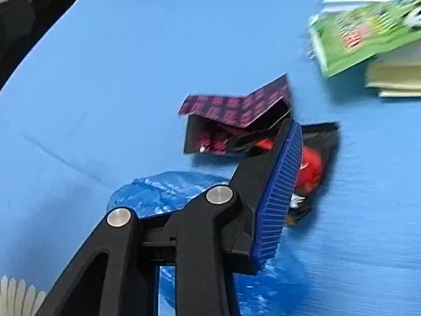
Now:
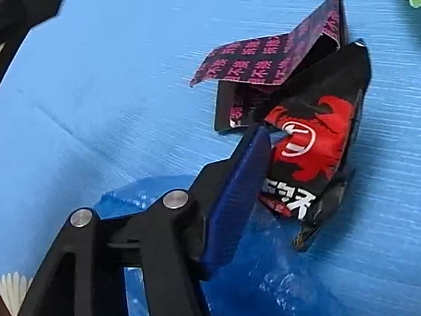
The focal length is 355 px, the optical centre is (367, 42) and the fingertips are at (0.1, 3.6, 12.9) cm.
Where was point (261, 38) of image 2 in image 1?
[224, 96]
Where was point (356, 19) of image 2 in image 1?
[293, 87]
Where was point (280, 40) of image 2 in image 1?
[239, 99]
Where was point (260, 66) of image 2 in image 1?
[228, 113]
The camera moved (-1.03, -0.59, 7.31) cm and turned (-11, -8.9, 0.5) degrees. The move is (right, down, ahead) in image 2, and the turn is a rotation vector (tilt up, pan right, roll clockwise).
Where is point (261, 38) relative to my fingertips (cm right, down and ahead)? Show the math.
Match in image 1: (224, 96)
Lens distortion: too large to triangulate
Depth ≈ 17.6 cm
Right of the camera = (x - centre x) · depth / focal length = (261 - 367) · 17.6 / 355 = -5.3 cm
Down from the camera = (y - centre y) · depth / focal length = (38 - 42) · 17.6 / 355 = -0.2 cm
Offset = (right, down, depth) - fingertips = (-5.3, -0.2, 17.6) - (0.1, 3.6, 12.9) = (-5.4, -3.8, 4.7) cm
If I closed now, would that point be between the fingertips? no
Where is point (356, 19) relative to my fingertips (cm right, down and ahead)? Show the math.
Match in image 1: (293, 87)
Lens distortion: small
Without the rotation = (293, 87) rotated by (11, 8.9, -0.5) degrees = (350, 19)
Disparity in x = 350 - 356 = -6 px, too small to triangulate
Depth ≈ 18.5 cm
Right of the camera = (x - centre x) · depth / focal length = (356 - 367) · 18.5 / 355 = -0.6 cm
Down from the camera = (y - centre y) · depth / focal length = (19 - 42) · 18.5 / 355 = -1.2 cm
Offset = (right, down, depth) - fingertips = (-0.6, -1.2, 18.5) - (0.1, 3.6, 12.9) = (-0.7, -4.8, 5.6) cm
If I closed now, would that point be between the fingertips? no
